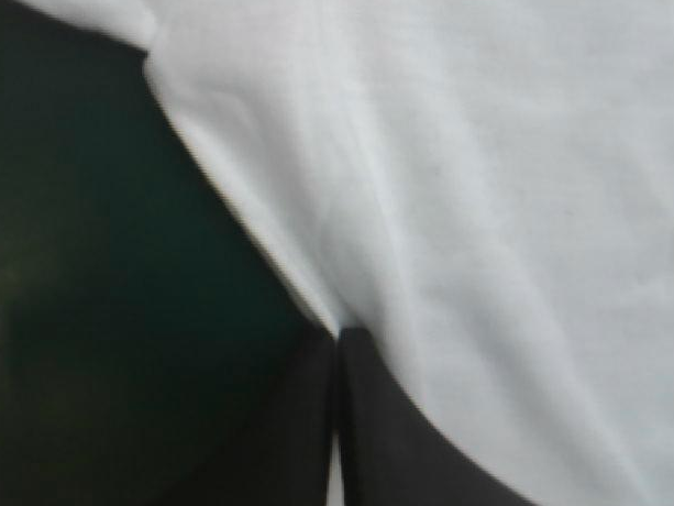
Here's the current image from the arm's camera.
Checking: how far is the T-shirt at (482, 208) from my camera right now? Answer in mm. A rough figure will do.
124 millimetres.
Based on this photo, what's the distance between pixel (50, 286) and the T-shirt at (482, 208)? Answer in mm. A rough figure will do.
92 millimetres.
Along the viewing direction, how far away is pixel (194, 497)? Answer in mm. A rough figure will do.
62 millimetres.
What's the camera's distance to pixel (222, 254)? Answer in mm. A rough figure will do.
112 millimetres.
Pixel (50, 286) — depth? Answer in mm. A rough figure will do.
107 millimetres.
